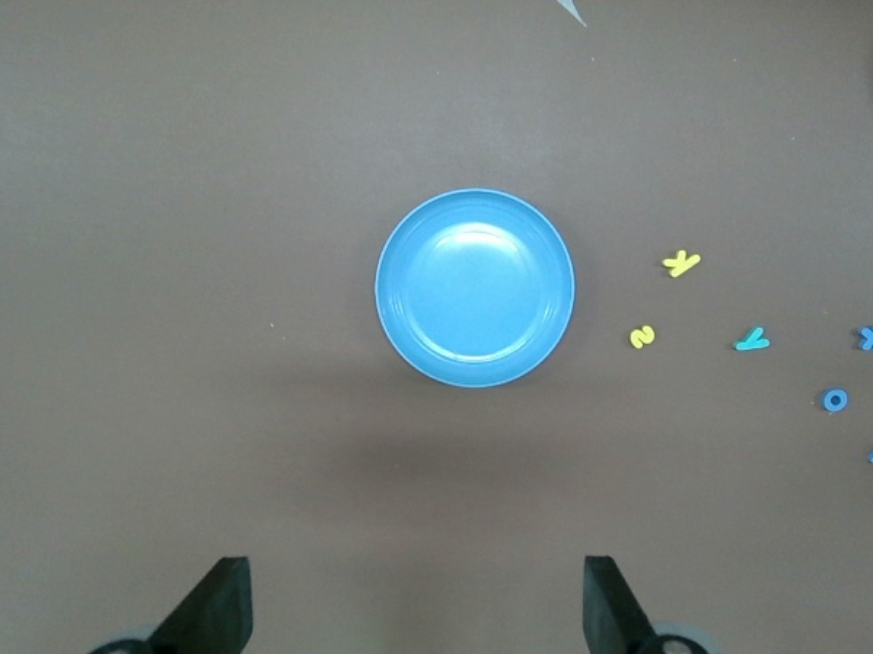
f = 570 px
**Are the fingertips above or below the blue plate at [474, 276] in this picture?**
In the picture, the fingertips are below the blue plate at [474, 276].

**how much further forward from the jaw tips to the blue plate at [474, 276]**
Around 42.2 centimeters forward.

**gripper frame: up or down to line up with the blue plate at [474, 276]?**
The gripper should go up.

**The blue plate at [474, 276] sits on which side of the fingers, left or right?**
Right for the blue plate at [474, 276].

